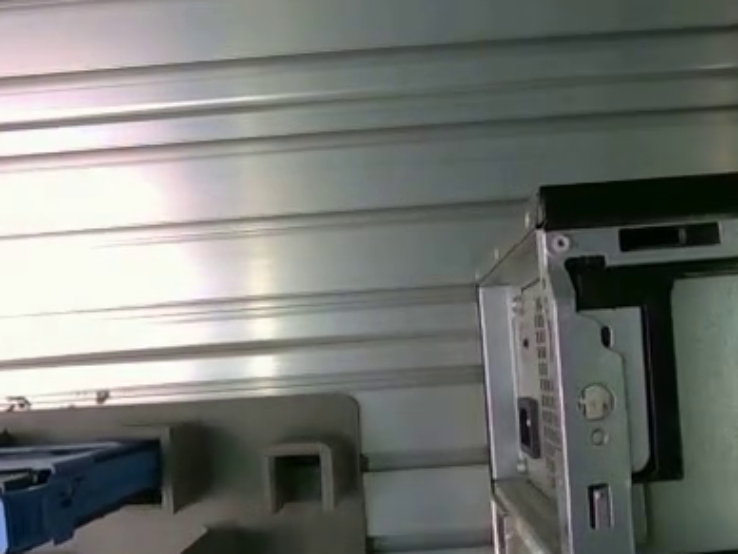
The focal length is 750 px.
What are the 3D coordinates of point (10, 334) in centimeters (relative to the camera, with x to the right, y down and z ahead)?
(-17.7, 2.9, 37.6)

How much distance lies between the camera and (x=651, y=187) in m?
0.198

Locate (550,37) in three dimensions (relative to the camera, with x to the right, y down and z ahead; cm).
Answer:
(9.0, -11.7, 37.9)

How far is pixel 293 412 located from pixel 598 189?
0.681 feet

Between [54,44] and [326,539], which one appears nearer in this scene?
[326,539]

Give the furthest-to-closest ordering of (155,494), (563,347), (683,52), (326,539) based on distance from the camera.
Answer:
1. (683,52)
2. (326,539)
3. (155,494)
4. (563,347)

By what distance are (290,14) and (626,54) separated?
0.549 ft

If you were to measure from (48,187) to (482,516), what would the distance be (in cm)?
26.8

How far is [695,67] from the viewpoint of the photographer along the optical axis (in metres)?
0.374

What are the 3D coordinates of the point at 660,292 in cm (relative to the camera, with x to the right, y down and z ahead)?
(7.8, 0.4, 19.8)

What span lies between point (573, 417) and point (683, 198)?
6.5 cm

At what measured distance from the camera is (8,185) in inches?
15.11

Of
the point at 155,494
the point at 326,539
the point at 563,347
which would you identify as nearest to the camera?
the point at 563,347

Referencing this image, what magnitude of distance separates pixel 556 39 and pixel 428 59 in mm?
64

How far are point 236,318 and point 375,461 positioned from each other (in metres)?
0.097

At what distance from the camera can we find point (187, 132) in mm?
382

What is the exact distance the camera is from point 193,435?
1.145 ft

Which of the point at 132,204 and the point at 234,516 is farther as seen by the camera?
the point at 132,204

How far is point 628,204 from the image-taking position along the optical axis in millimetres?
197

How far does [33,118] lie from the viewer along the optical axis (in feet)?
1.269

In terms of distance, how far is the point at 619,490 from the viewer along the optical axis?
186 mm

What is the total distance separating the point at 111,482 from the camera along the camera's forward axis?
275mm

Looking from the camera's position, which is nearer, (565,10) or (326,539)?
(326,539)
